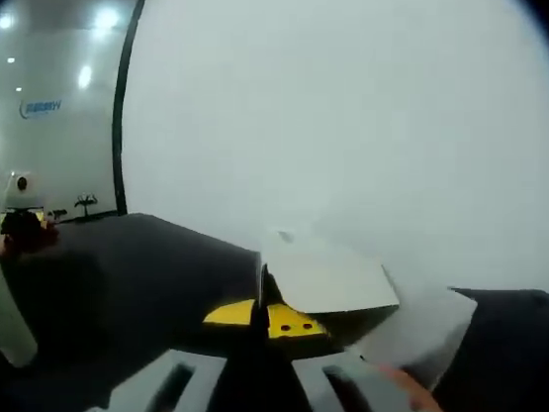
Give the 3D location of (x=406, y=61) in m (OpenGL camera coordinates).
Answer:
(0.181, 0.192, -0.189)

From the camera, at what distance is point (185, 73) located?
16.78 inches

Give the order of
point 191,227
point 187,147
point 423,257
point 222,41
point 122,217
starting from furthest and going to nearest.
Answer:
point 122,217 → point 191,227 → point 187,147 → point 222,41 → point 423,257

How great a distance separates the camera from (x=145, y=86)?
0.563 metres

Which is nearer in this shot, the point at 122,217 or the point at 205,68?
the point at 205,68

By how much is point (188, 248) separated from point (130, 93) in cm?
79.5

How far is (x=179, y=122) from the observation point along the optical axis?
1.518 ft

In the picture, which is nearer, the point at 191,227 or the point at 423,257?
the point at 423,257

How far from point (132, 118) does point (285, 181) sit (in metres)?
0.754

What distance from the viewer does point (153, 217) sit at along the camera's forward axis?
621 millimetres

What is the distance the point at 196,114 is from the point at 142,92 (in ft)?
1.332

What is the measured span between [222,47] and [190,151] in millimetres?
256

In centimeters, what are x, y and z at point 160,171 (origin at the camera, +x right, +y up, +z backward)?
(-34.0, 10.3, -55.6)

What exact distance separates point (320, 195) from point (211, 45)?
41.9 cm

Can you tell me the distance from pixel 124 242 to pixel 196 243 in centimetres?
18.4

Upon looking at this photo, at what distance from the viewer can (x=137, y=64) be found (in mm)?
604

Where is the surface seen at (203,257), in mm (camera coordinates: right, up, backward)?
(-123, -91, -341)

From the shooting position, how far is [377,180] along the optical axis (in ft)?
0.822

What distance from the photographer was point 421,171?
0.702 feet

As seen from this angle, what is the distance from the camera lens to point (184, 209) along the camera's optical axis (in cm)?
51.0

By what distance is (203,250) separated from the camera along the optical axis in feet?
1.237

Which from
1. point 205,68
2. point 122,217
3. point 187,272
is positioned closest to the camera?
point 187,272
